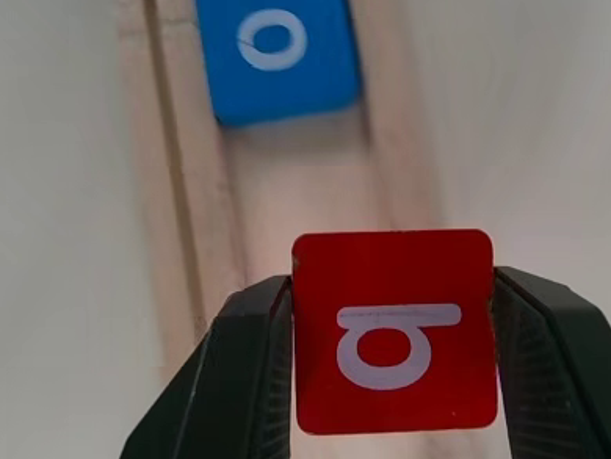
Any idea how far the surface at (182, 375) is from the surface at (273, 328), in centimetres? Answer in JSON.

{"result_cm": 1.3}

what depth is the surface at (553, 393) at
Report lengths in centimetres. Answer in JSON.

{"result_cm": 6.8}

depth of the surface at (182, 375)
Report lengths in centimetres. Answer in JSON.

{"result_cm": 7.1}

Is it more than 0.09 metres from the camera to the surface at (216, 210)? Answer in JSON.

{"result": true}

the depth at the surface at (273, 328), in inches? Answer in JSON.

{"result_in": 3.1}

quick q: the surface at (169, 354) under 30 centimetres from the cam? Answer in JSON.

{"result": true}

